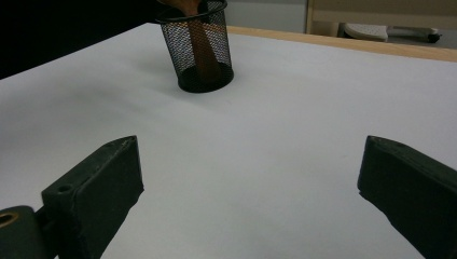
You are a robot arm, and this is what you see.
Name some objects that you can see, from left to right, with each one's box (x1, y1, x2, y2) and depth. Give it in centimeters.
1. black mesh pen holder: [157, 0, 234, 93], 28.1 cm
2. brown wooden utensil: [160, 0, 221, 83], 30.2 cm

